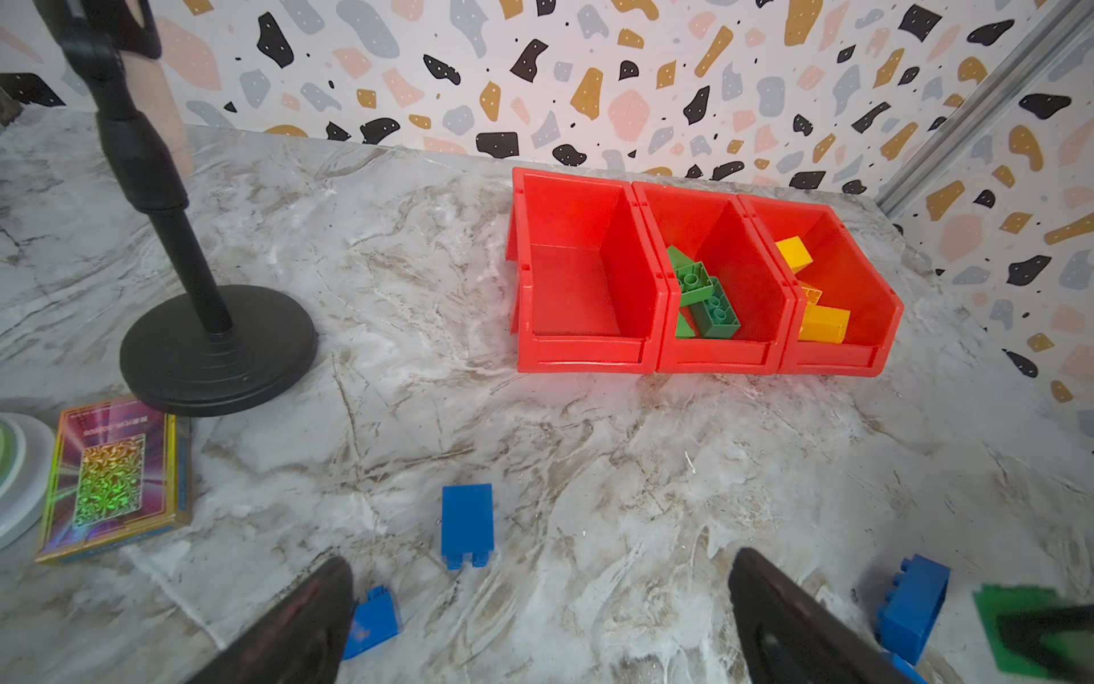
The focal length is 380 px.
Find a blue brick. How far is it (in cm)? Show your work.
Position in the image: (913, 602)
Edge pixels: (891, 651), (931, 560)
Size in pixels = √((931 − 891)² + (651 − 560)²) = 99 px
True size ≈ 7.1 cm
Distance = focal length × true size ÷ size in pixels = 380 × 7.1 ÷ 99 = 27.3 cm
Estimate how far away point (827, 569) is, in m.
0.296
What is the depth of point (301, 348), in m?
0.287
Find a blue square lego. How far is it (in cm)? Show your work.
Position in the image: (465, 502)
Edge pixels: (441, 528), (493, 526)
Size in pixels = √((493 − 441)² + (528 − 526)²) = 52 px
True size ≈ 3.1 cm
Distance = focal length × true size ÷ size in pixels = 380 × 3.1 ÷ 52 = 22.7 cm
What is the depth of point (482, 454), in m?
0.293
